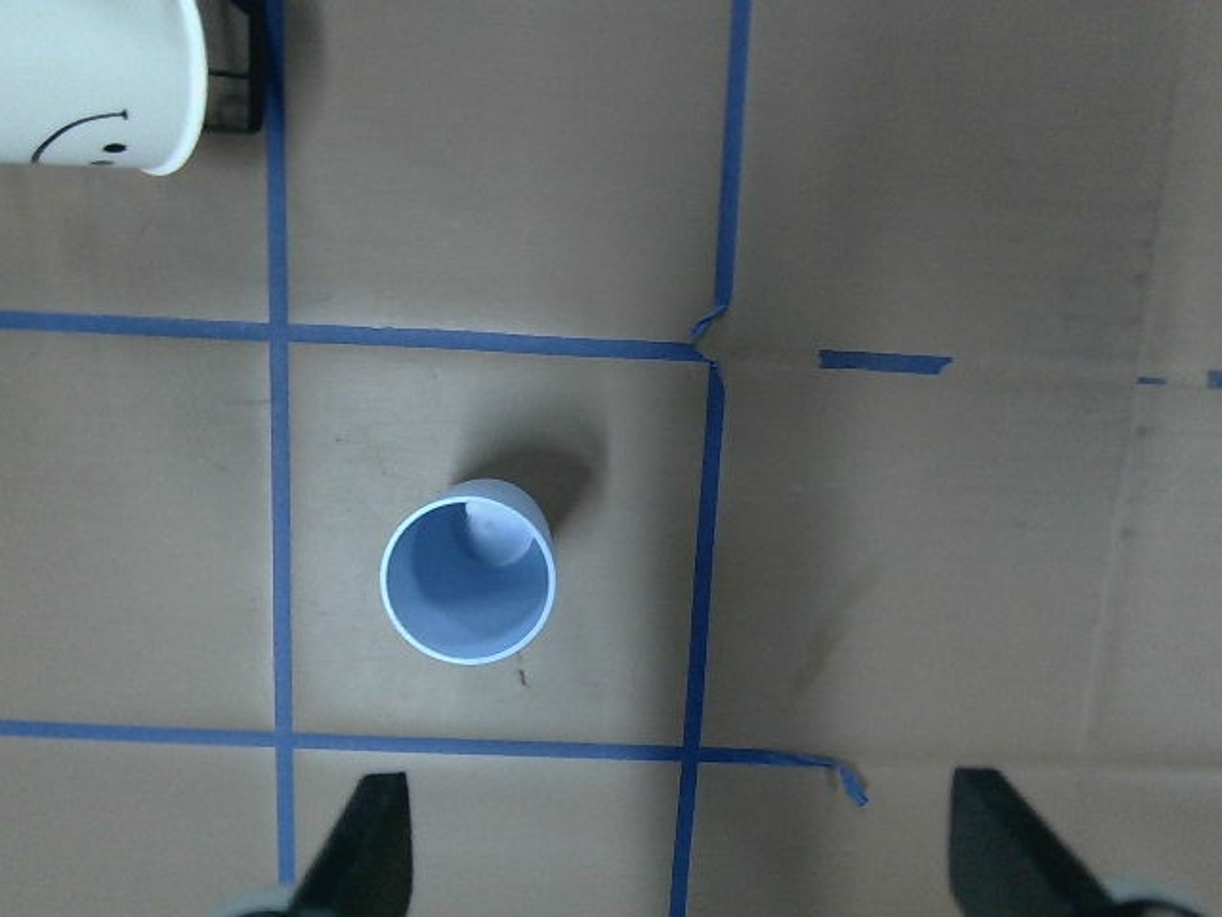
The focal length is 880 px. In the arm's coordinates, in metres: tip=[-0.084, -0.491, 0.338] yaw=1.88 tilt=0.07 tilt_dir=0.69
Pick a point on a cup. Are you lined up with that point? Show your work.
Cup: at (468, 564)
Spot straight below the gripper: (622, 460)
Error right in the picture ≈ -0.087 m
Error up in the picture ≈ -0.059 m
Picture right, in the arm's axes = (cos(yaw), sin(yaw)) = (cos(1.88), sin(1.88)) = (-0.304, 0.953)
Picture up, in the arm's axes = (-sin(yaw), cos(yaw)) = (-0.953, -0.304)
Move = error right · picture right + error up · picture up = -0.087 · (-0.304, 0.953) + (-0.059) · (-0.953, -0.304) = (0.083, -0.065) m
Target = tip + move = (-0.084, -0.491) + (0.083, -0.065) = (-0.001, -0.556) m
Distance to move = √(0.083² + (-0.065)²) = 0.105 m
Lined up (within 0.02 m)? 0.105 ≥ 0.02, so no
